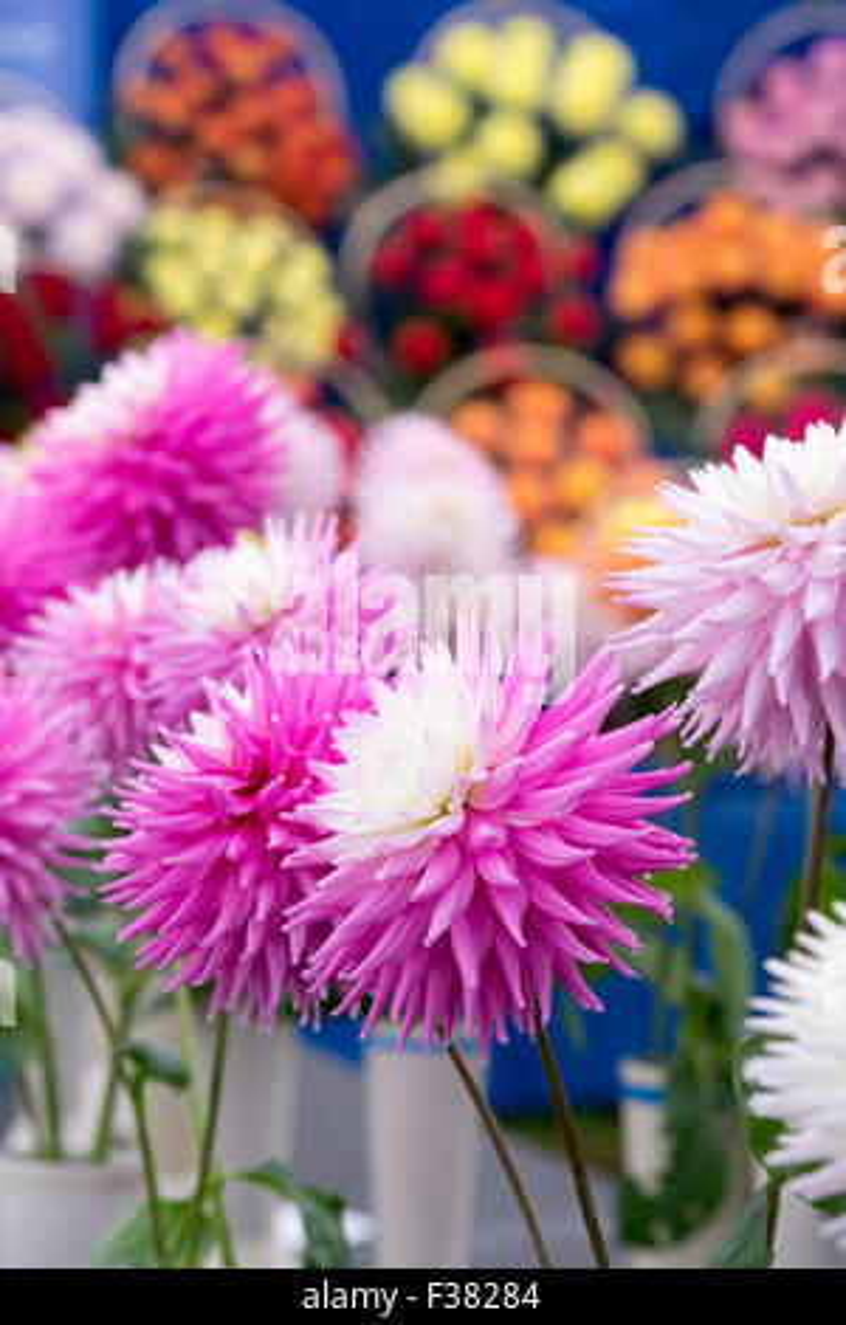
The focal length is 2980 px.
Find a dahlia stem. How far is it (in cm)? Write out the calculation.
Location: (128, 1086)
Edges: (57, 920), (164, 1264)
Size in the image = sqrt((164 - 57)^2 + (1264 - 920)^2) = 360 px
Physical size ≈ 21.1 cm
Distance = focal length * physical size / size in the image = 2980 * 21.1 / 360 = 174.7 cm
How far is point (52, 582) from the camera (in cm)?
175.0
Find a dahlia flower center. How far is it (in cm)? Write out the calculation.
Location: (410, 759)
Edges: (356, 833), (463, 689)
Size in the image = sqrt((463 - 356)^2 + (833 - 689)^2) = 179 px
Physical size ≈ 7.8 cm
Distance = focal length * physical size / size in the image = 2980 * 7.8 / 179 = 129.9 cm
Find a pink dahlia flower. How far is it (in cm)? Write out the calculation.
Location: (483, 844)
Edges: (365, 1036), (613, 663)
Size in the image = sqrt((613 - 365)^2 + (1036 - 663)^2) = 448 px
Physical size ≈ 19.3 cm
Distance = focal length * physical size / size in the image = 2980 * 19.3 / 448 = 128.4 cm
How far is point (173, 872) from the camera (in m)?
1.347
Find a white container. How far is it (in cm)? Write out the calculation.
Location: (418, 1154)
Edges: (410, 1041), (430, 1267)
Size in the image = sqrt((430 - 410)^2 + (1267 - 1041)^2) = 227 px
Physical size ≈ 15.6 cm
Distance = focal length * physical size / size in the image = 2980 * 15.6 / 227 = 204.8 cm
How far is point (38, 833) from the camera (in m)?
1.541
